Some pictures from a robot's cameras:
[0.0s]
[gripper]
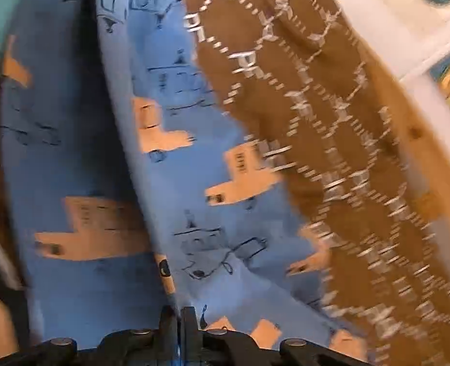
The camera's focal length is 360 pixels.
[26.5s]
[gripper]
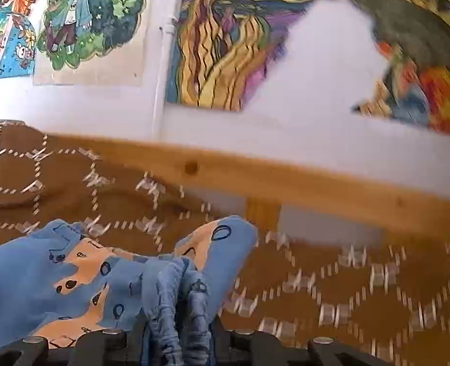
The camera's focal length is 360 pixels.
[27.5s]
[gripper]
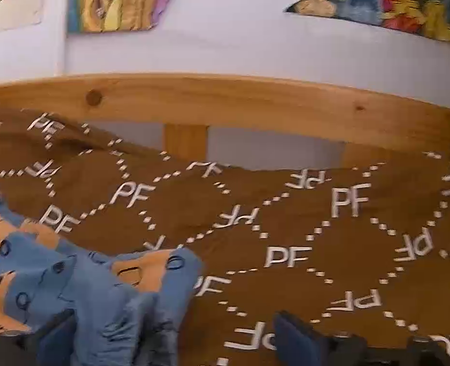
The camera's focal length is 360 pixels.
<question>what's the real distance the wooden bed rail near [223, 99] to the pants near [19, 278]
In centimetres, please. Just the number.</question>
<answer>27.5</answer>
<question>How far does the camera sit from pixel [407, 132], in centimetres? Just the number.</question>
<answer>34.4</answer>
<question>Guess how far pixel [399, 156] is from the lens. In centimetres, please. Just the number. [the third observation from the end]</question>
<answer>52.7</answer>
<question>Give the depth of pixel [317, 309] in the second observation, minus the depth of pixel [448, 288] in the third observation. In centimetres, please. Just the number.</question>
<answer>17.5</answer>
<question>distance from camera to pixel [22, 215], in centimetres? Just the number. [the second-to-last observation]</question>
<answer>39.1</answer>
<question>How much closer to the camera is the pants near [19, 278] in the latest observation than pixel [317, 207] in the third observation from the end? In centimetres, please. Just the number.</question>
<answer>20.9</answer>
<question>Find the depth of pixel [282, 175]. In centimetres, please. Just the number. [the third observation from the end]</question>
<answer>37.3</answer>
